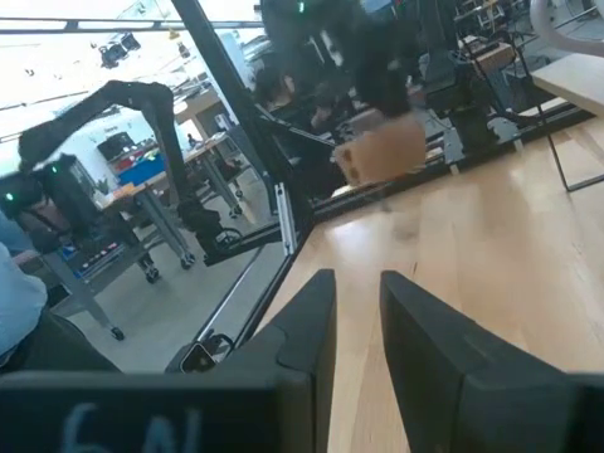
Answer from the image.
Seen from the camera, point [432, 243] lies at a depth of 52.0 cm.
The distance of point [404, 286] from point [81, 66] is about 474.3 cm.
For point [35, 108] versus point [391, 248], closer to the camera is point [391, 248].
From the viewpoint of this photo, point [404, 286] is 9.3 cm away.
For point [81, 66] versus point [515, 264], closer to the camera is point [515, 264].
The distance from the camera to point [258, 364] is 6.0 cm.
